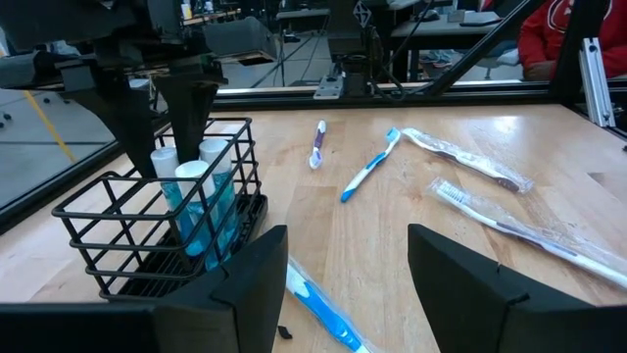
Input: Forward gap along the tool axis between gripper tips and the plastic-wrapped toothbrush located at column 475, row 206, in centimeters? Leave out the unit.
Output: 19.5
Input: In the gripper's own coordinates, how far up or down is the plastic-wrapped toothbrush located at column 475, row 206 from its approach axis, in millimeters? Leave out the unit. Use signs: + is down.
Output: 79
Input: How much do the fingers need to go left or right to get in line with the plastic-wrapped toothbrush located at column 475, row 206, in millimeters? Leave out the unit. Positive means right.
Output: 150
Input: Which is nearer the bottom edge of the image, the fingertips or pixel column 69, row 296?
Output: pixel column 69, row 296
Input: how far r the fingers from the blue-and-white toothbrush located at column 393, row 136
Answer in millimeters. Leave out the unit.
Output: 383
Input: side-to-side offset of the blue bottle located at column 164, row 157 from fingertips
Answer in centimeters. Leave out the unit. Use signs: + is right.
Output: -12.1
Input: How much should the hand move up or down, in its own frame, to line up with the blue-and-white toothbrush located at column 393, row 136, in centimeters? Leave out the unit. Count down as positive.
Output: 4.5
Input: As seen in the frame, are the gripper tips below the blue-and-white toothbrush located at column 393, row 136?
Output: yes
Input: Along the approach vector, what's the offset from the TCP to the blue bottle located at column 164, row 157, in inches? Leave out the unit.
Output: 4.9
